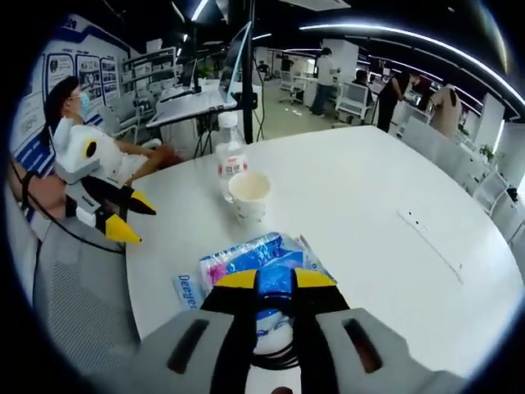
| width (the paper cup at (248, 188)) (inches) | 2.0 |
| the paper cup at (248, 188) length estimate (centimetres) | 9.0 |
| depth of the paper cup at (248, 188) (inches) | 11.4 |
